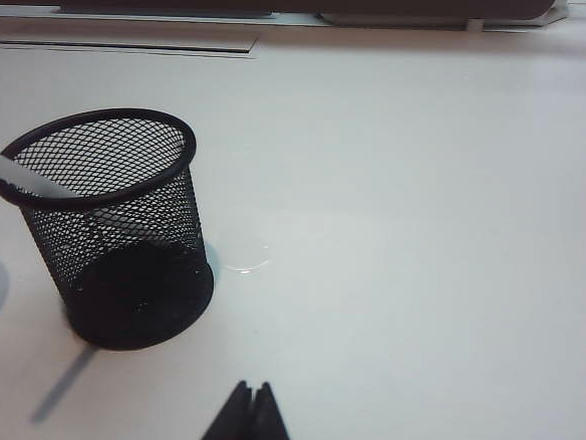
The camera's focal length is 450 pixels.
Input: Estimate depth: the holder located at column 111, row 235. (Unit: metres)
Output: 0.209
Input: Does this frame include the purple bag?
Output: No.
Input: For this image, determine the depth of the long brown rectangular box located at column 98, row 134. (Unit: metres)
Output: Not found.
